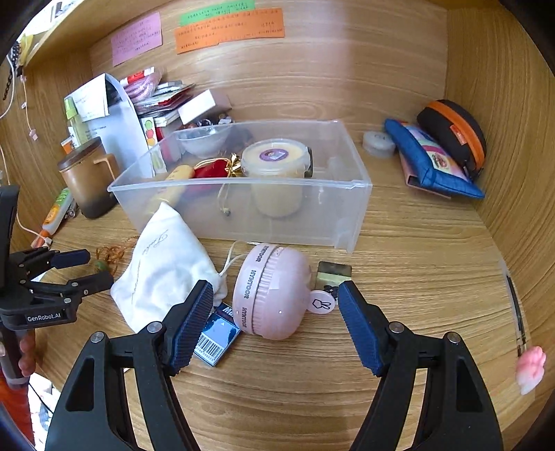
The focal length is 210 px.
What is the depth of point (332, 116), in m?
0.360
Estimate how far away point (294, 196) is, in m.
0.162
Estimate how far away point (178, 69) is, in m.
0.307
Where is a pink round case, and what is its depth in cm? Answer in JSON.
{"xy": [272, 293], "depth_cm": 9.8}
